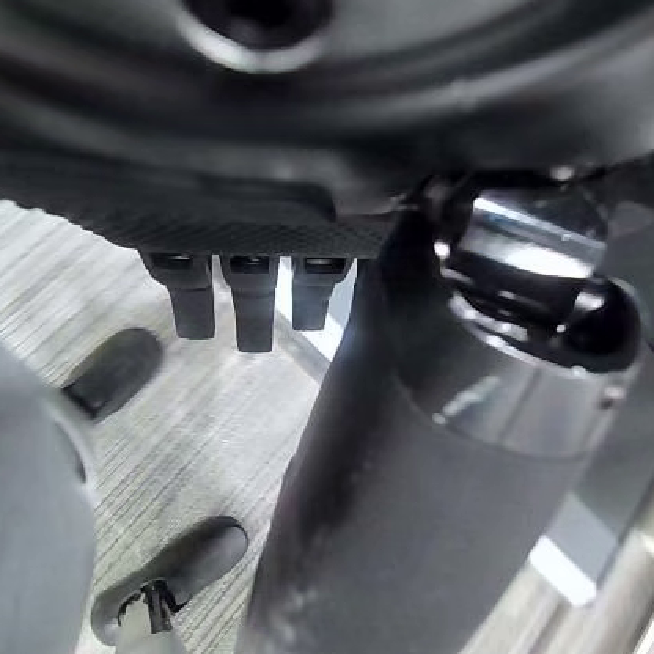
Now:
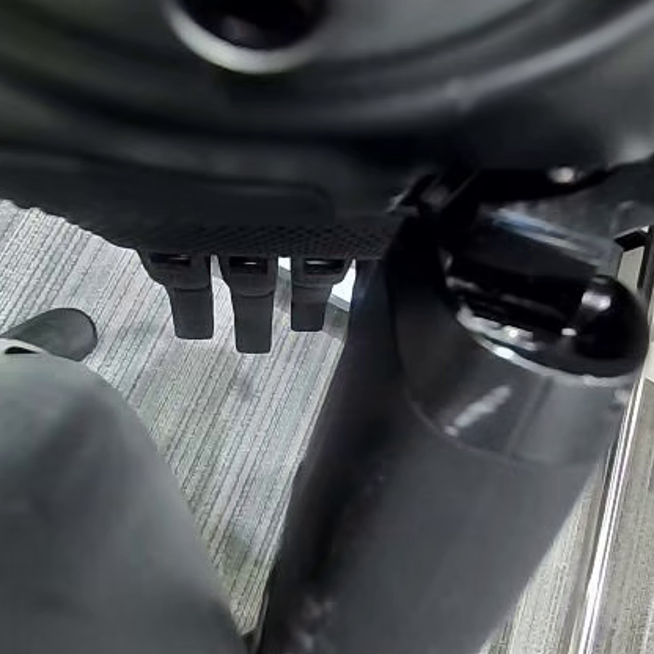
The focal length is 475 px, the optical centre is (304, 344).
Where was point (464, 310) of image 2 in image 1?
moved
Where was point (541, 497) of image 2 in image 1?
on the gripper
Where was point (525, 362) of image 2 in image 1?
moved
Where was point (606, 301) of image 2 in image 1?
on the gripper
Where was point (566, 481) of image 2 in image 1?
on the gripper
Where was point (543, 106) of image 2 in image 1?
on the gripper
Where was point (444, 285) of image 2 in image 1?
on the gripper
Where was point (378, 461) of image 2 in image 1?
on the gripper
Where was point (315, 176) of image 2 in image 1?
on the gripper
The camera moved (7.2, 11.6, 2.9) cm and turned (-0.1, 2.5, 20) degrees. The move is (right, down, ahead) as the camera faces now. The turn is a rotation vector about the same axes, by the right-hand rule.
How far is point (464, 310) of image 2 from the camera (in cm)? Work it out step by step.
In image 1: it moved, so can't triangulate
Estimated depth ≈ 6.0 cm
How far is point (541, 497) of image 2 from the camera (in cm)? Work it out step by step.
In image 1: it moves with the camera, so can't triangulate
Estimated depth ≈ 6.6 cm
